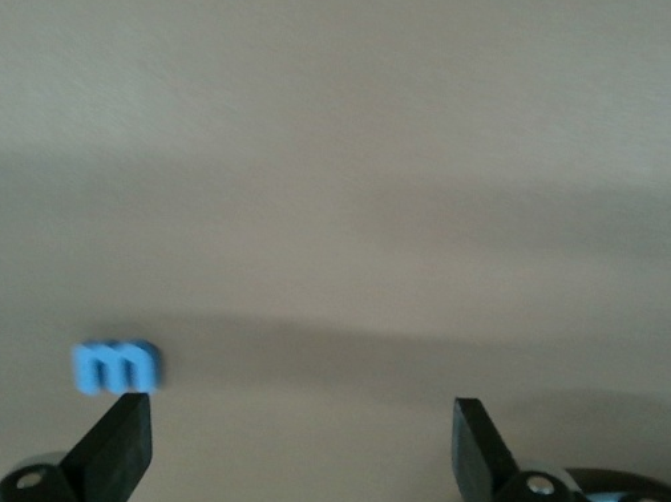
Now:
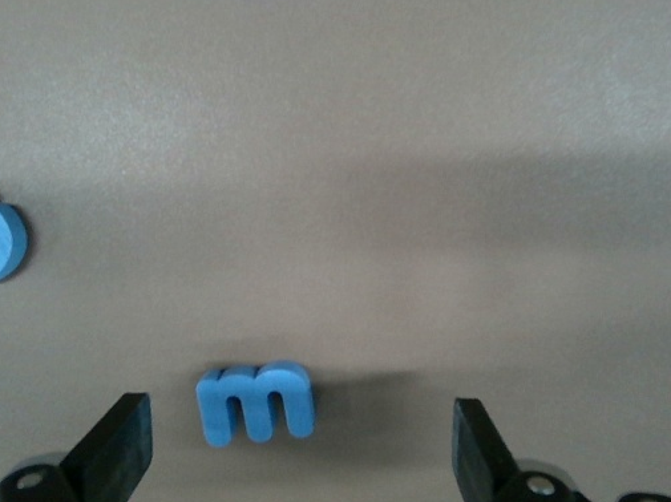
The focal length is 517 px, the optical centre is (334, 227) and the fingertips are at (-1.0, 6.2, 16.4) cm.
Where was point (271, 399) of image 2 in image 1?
[126, 365]
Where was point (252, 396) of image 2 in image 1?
[112, 362]
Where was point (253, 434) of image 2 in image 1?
[111, 388]
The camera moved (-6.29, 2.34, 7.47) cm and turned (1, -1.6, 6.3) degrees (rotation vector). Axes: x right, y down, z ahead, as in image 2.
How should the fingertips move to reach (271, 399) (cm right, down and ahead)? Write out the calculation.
Same point in image 1: (126, 365)
Lens distortion: small
Without the rotation = (126, 365) rotated by (-1, 1.6, -6.3) degrees = (158, 394)
Disparity in x = 158 - 271 = -113 px
Pixels from centre = 158 - 334 = -176 px
Depth = (focal length * move right - pixels from centre * move ahead) / disparity = (517 * (-6.29) - (-176) * 7.47) / (-113) = (-3251.93 - (-1314.72)) / (-113) = -1937.21 / (-113) = 17.1 cm
Right of the camera = (x - centre x) * depth / focal length = (271 - 334) * 17.1 / 517 = -2.1 cm
Down from the camera = (y - centre y) * depth / focal length = (399 - 227) * 17.1 / 517 = 5.7 cm
From the fingertips = (right, down, depth) - fingertips = (-2.1, 5.7, 17.1) - (-1.0, 6.2, 16.4) = (-1.1, -0.5, 0.7) cm
Between the fingers? maybe
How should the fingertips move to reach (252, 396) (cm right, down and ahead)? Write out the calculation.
Same point in image 1: (112, 362)
Lens distortion: small
Without the rotation = (112, 362) rotated by (-1, 1.6, -6.3) degrees = (144, 393)
Disparity in x = 144 - 252 = -108 px
Pixels from centre = 144 - 334 = -190 px
Depth = (focal length * move right - pixels from centre * move ahead) / disparity = (517 * (-6.29) - (-190) * 7.47) / (-108) = (-3251.93 - (-1419.3)) / (-108) = -1832.63 / (-108) = 17.0 cm
Right of the camera = (x - centre x) * depth / focal length = (252 - 334) * 17.0 / 517 = -2.7 cm
Down from the camera = (y - centre y) * depth / focal length = (396 - 227) * 17.0 / 517 = 5.6 cm
From the fingertips = (right, down, depth) - fingertips = (-2.7, 5.6, 17.0) - (-1.0, 6.2, 16.4) = (-1.7, -0.6, 0.6) cm
Between the fingers? maybe
